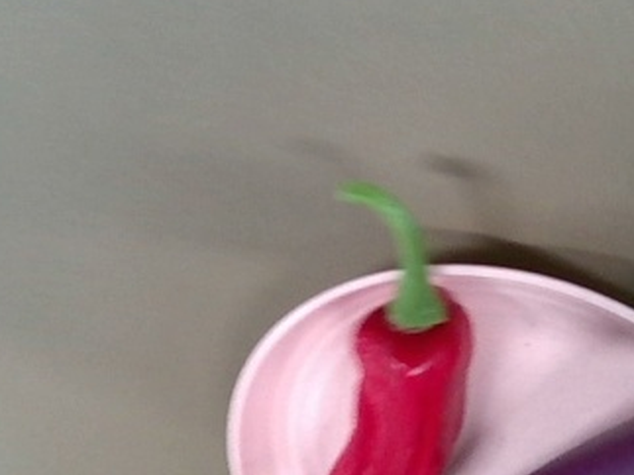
What is the depth value of the red chili? A rough figure will do. Answer: ~24 cm
Work out how far the pink plate seen at (587,356) is from the camera's viewpoint. A rough figure will do. Answer: ~25 cm
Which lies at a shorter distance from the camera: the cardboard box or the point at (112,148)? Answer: The camera can't see the cardboard box from here.
